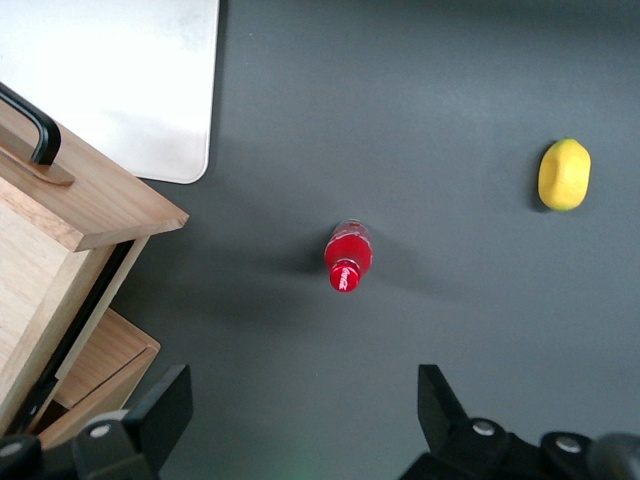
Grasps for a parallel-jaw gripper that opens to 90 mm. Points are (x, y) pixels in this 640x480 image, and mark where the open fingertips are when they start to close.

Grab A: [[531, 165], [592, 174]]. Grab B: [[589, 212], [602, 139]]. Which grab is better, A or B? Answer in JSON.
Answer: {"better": "A", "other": "misses"}

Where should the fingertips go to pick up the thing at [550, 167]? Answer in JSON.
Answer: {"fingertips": [[531, 191], [591, 155]]}

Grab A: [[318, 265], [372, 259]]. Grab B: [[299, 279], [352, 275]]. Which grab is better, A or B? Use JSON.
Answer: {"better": "A", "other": "finger_hits_object"}

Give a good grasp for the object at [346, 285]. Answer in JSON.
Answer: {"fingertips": [[315, 272], [374, 256]]}

